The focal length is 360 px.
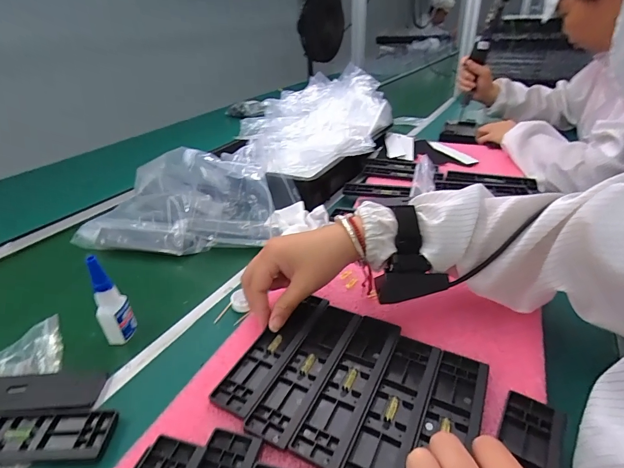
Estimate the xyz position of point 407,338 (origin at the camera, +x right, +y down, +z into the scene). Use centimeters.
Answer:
(9.7, 10.6, 36.7)

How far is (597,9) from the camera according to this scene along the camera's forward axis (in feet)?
2.29

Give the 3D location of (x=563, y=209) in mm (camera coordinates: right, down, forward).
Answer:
(235, -23, 339)

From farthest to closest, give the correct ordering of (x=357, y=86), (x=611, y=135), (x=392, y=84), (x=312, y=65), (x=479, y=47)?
(x=312, y=65), (x=392, y=84), (x=479, y=47), (x=357, y=86), (x=611, y=135)

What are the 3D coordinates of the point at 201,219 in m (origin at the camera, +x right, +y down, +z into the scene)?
(-0.186, -0.024, 0.613)

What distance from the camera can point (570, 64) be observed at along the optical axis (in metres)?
1.64

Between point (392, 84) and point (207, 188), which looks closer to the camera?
point (207, 188)

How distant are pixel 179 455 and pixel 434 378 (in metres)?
0.22

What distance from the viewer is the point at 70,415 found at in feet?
1.09

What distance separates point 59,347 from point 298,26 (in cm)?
224.3

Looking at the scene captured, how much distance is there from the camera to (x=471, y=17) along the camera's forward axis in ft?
4.20

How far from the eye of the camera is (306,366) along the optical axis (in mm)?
346

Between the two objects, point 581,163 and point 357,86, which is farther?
point 357,86

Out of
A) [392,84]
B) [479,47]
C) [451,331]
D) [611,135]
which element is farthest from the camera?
[392,84]

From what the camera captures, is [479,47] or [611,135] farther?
[479,47]

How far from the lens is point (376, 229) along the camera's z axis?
37.4 centimetres

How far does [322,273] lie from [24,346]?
34.4cm

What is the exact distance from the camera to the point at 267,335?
1.240 ft

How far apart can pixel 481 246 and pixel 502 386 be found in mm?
130

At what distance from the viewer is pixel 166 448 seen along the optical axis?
275 millimetres

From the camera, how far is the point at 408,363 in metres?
0.34

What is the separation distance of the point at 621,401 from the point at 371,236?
0.22m

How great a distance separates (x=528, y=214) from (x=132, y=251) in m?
0.56
